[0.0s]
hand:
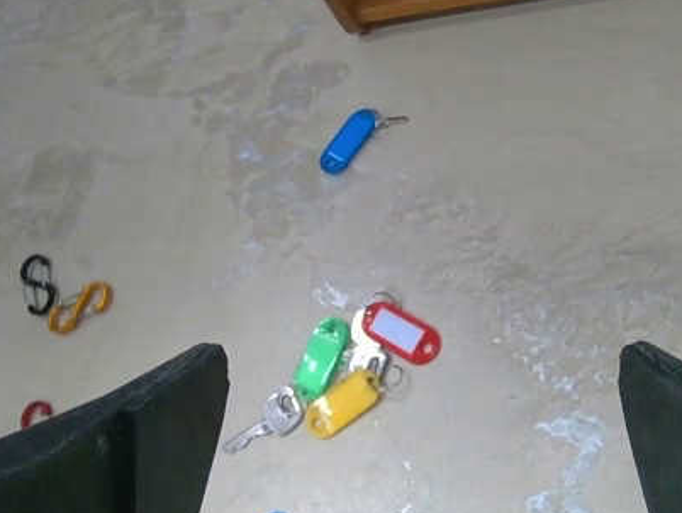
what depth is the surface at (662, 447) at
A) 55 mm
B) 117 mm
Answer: B) 117 mm
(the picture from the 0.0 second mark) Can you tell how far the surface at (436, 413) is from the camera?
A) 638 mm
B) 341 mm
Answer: B) 341 mm
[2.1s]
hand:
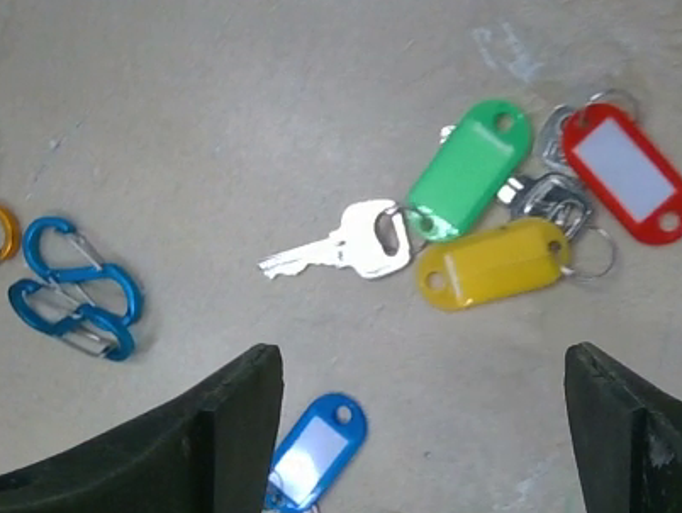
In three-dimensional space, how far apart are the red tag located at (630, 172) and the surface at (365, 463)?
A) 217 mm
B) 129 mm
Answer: B) 129 mm
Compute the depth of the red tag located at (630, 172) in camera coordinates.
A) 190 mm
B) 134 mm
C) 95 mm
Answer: A) 190 mm
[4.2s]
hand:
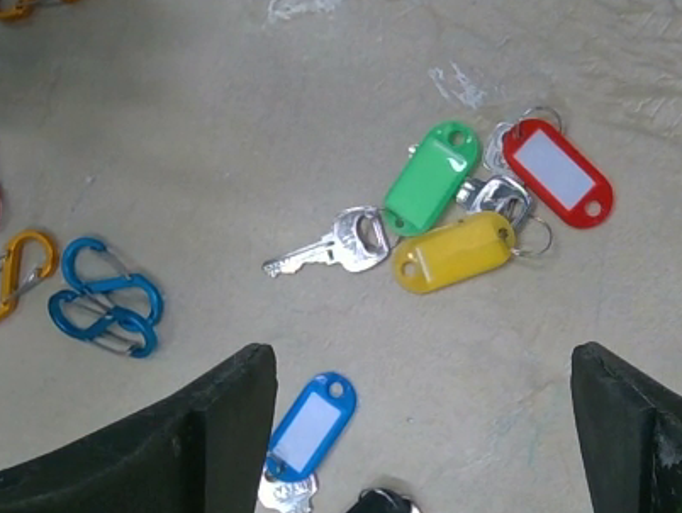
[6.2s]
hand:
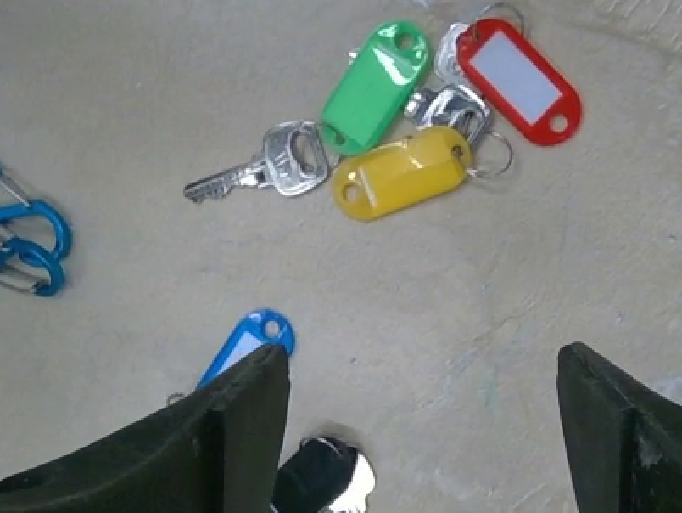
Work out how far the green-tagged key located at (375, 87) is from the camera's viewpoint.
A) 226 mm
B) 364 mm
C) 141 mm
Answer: A) 226 mm
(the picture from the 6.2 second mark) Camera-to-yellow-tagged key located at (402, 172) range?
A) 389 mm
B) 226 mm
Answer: B) 226 mm
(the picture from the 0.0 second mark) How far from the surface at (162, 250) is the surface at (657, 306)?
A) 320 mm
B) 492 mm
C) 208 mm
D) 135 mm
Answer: A) 320 mm
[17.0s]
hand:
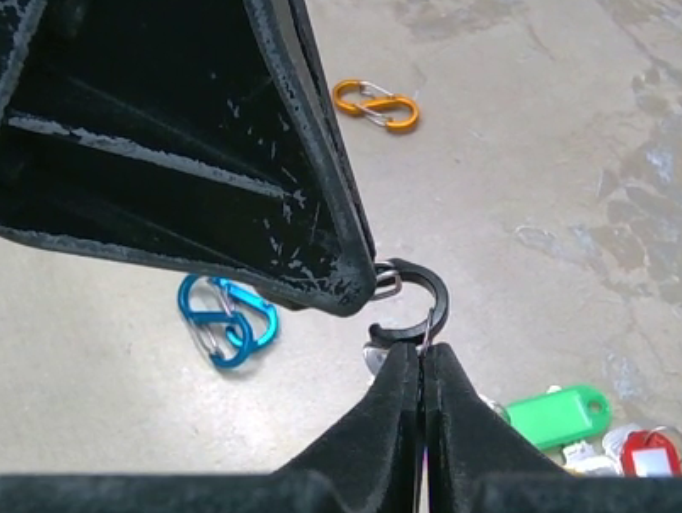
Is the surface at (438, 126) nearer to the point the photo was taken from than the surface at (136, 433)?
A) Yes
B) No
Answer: B) No
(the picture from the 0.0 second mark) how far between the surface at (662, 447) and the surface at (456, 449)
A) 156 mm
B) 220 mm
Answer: B) 220 mm
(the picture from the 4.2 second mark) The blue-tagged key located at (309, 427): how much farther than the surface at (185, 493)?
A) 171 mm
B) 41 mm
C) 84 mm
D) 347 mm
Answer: A) 171 mm
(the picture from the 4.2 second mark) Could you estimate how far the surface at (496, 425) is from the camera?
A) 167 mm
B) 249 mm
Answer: B) 249 mm
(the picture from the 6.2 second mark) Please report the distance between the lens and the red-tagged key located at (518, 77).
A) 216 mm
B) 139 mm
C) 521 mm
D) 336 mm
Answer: A) 216 mm
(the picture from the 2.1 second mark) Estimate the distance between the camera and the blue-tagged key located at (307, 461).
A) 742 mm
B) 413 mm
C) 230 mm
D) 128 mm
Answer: C) 230 mm
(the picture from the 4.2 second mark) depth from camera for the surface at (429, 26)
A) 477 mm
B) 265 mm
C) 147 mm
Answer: B) 265 mm
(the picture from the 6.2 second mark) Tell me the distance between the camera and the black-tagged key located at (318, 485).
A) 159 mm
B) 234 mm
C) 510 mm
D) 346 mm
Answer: B) 234 mm
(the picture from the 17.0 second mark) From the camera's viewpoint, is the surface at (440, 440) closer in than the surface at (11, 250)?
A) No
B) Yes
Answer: B) Yes
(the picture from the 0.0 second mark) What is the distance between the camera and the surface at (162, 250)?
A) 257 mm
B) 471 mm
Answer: B) 471 mm
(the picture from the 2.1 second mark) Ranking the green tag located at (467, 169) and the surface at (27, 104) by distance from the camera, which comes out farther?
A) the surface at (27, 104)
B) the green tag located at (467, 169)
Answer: A) the surface at (27, 104)
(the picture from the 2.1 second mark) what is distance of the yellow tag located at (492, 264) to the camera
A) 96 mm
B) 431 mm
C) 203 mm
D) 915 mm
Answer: C) 203 mm
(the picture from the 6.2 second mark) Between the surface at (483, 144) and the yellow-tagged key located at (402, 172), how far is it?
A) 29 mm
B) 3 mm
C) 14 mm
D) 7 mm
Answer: A) 29 mm
